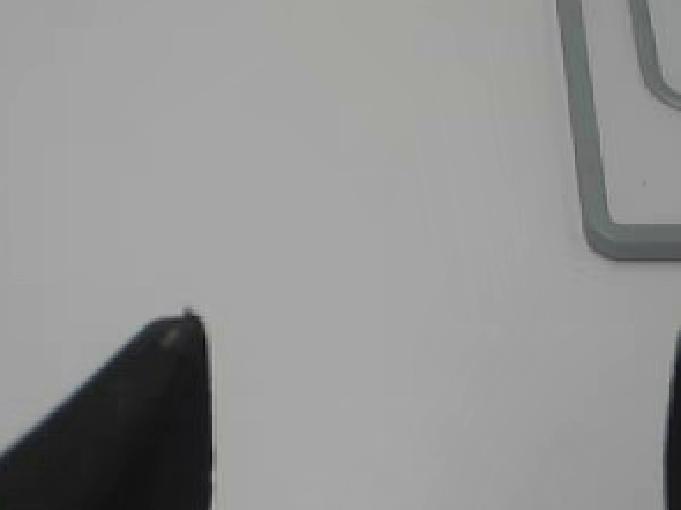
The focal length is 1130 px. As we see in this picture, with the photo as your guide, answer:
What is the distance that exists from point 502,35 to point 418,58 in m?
0.04

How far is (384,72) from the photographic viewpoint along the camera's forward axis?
16.91 inches

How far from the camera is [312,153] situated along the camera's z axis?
411mm

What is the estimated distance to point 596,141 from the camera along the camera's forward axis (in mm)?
401

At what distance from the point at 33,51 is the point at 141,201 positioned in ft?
0.29

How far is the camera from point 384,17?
1.460 ft

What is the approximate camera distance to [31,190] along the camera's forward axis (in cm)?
41.1

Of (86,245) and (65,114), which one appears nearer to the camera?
(86,245)

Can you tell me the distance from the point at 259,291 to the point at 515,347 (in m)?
0.09

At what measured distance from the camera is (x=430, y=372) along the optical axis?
36.3 cm

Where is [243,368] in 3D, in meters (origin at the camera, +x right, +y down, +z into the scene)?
(-0.030, 0.035, 0.369)

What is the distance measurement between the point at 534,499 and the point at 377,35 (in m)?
0.19

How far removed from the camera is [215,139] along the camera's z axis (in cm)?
41.8

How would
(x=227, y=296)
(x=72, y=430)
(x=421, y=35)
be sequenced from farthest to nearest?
(x=421, y=35), (x=227, y=296), (x=72, y=430)

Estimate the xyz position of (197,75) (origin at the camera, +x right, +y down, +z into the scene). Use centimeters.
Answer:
(-5.5, -6.9, 43.4)

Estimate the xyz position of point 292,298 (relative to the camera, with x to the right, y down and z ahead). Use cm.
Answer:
(-1.6, 1.4, 38.0)

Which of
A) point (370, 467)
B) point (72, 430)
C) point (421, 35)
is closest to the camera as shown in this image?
point (72, 430)

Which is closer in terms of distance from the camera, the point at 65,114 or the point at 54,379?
the point at 54,379

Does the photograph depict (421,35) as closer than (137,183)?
No

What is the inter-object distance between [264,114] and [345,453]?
135 mm

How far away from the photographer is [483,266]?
0.38 metres

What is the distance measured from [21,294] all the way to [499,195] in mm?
164

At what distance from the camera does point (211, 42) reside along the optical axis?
17.46 inches
